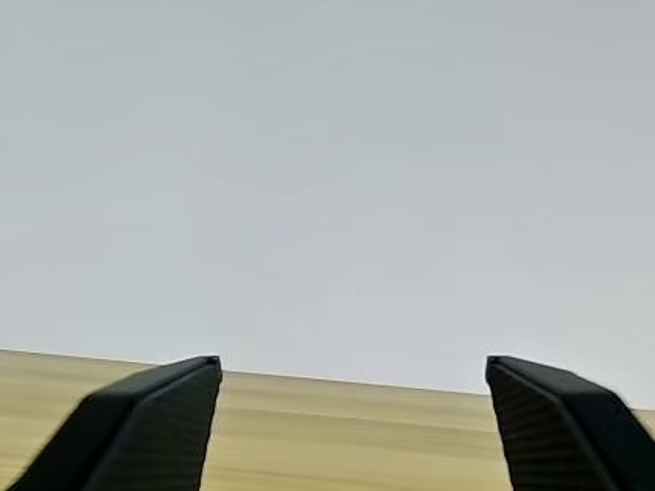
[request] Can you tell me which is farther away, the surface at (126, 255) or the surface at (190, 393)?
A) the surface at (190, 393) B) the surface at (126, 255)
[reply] B) the surface at (126, 255)
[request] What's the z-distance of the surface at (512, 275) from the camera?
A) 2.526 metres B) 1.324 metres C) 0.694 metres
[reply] C) 0.694 metres
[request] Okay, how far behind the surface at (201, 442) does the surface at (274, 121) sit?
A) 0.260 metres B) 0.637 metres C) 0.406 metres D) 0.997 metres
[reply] B) 0.637 metres
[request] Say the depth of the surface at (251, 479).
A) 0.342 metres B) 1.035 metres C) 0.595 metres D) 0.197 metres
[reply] A) 0.342 metres
